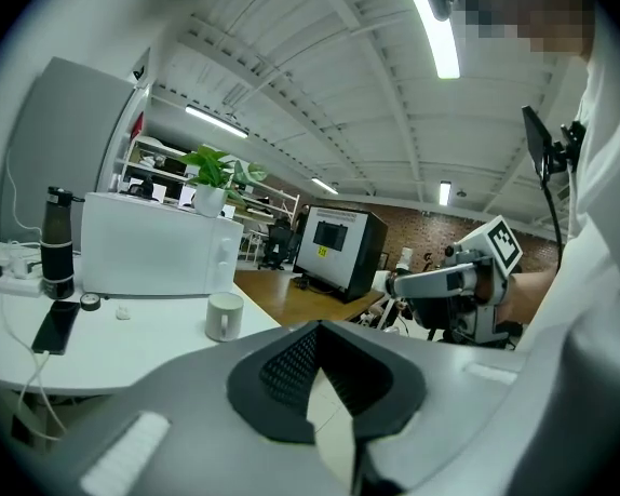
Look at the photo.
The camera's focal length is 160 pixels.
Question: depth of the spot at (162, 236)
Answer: 33.9 cm.

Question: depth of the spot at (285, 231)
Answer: 305.5 cm.

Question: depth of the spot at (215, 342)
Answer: 31.3 cm.

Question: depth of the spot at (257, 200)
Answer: 360.6 cm.

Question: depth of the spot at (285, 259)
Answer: 335.6 cm.

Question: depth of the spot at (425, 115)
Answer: 155.2 cm.

